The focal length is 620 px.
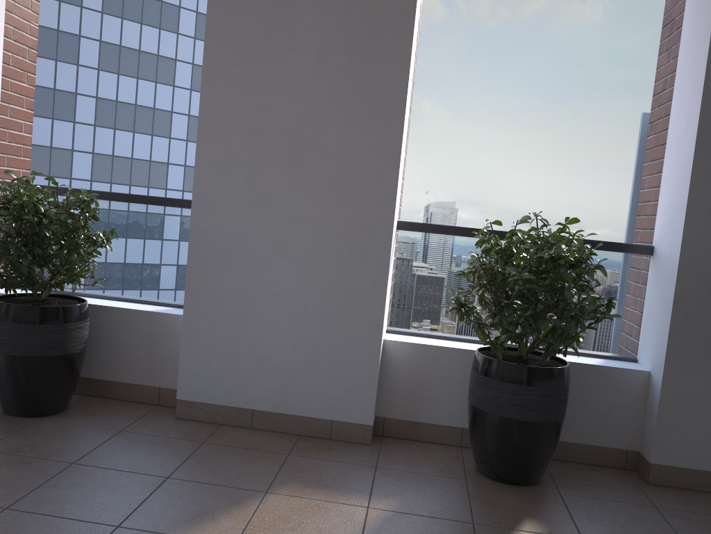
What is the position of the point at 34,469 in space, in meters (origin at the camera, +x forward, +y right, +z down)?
(2.39, -1.25, 0.79)

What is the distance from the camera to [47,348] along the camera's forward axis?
9.38 ft

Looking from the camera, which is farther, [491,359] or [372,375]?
[372,375]

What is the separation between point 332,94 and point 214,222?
84 centimetres

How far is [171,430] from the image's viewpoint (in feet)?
9.64

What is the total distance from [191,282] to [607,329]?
213 centimetres

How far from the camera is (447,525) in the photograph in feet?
7.48

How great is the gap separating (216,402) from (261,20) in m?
1.87

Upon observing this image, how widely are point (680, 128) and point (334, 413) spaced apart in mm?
2153

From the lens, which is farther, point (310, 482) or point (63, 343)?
point (63, 343)

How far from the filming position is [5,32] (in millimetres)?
3467

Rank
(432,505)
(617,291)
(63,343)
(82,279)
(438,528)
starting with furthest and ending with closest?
(82,279) → (617,291) → (63,343) → (432,505) → (438,528)

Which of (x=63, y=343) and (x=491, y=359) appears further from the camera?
(x=63, y=343)

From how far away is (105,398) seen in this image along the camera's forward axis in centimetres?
331

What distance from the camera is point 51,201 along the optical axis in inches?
116

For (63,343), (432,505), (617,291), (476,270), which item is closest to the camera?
(432,505)

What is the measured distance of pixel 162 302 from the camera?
11.3ft

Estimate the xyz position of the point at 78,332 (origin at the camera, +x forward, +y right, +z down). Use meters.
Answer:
(2.97, -1.34, 0.31)

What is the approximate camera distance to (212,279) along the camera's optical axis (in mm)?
3043

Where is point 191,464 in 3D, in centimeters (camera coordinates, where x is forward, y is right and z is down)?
(259, -69, 83)

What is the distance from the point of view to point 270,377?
304cm

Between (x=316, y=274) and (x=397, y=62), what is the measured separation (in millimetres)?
1067

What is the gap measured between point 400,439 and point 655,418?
1.21 meters
